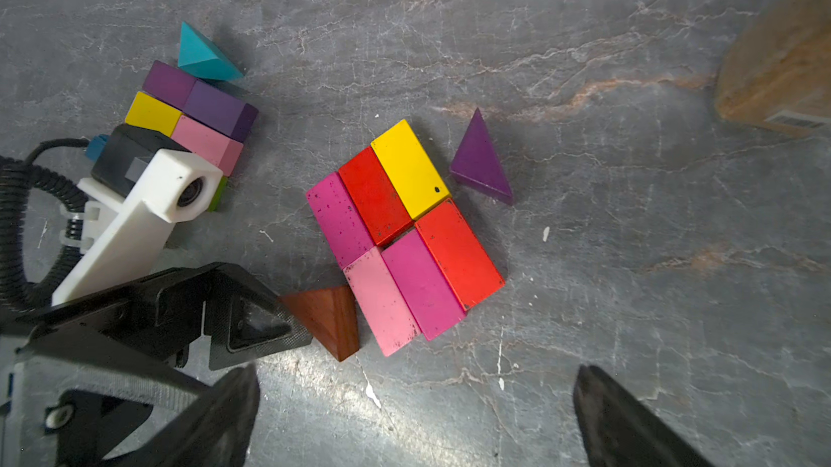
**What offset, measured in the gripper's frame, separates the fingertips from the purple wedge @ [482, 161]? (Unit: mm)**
38 mm to the right, 12 mm up and 127 mm forward

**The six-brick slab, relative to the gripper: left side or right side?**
left

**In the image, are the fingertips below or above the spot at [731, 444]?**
above

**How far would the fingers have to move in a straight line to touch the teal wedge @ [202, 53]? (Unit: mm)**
around 296 mm

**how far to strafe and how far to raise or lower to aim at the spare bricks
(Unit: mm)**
191 mm to the left and 14 mm up

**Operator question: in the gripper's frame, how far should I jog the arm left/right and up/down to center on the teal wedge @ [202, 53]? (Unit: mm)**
177 mm to the left and 59 mm up

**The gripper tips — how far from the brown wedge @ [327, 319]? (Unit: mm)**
around 131 mm

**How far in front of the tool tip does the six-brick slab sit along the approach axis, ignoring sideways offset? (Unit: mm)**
around 134 mm

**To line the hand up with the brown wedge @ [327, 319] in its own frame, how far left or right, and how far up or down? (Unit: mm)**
57 mm to the left and 73 mm down

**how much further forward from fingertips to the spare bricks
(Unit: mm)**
around 220 mm

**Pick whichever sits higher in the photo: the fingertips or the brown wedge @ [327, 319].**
the brown wedge @ [327, 319]

